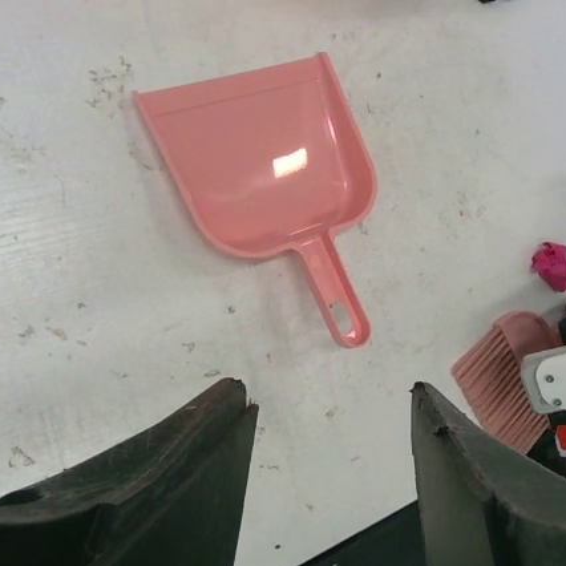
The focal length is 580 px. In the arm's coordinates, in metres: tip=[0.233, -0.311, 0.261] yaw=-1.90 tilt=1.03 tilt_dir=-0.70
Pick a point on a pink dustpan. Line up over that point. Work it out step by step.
Pink dustpan: at (254, 132)
Where the gripper would land: (136, 362)
Offset right in the picture ≈ 0.073 m
Offset up in the picture ≈ 0.159 m
Picture right, in the arm's axes = (cos(yaw), sin(yaw)) = (cos(-1.90), sin(-1.90)) = (-0.323, -0.946)
Picture up, in the arm's axes = (-sin(yaw), cos(yaw)) = (0.946, -0.323)
Move = offset right * picture right + offset up * picture up = 0.073 * (-0.323, -0.946) + 0.159 * (0.946, -0.323) = (0.127, -0.120) m
New position = tip + move = (0.233, -0.311) + (0.127, -0.120) = (0.360, -0.431) m
Length of the move = sqrt(0.127^2 + (-0.120)^2) = 0.175 m
Lined up before moving (within 0.02 m)? 0.175 >= 0.02, so no
